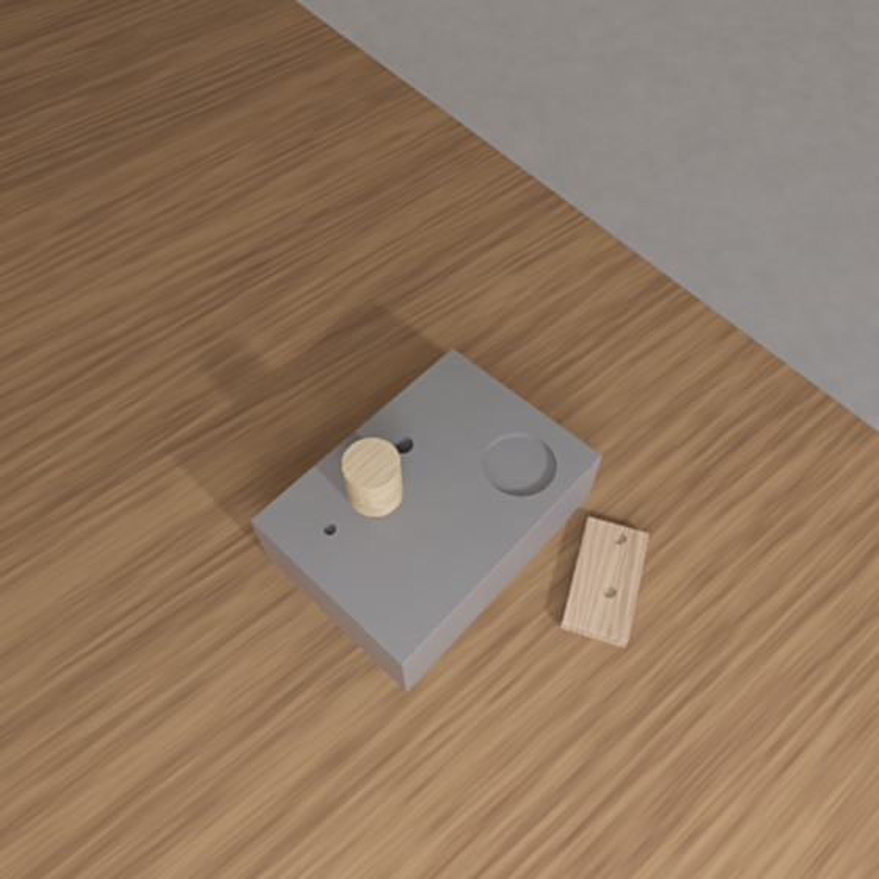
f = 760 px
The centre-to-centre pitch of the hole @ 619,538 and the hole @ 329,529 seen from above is 182 millimetres.
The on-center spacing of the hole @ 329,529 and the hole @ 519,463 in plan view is 123 millimetres.
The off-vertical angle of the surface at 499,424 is 90°.
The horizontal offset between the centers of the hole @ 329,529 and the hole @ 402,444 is 72 millimetres.
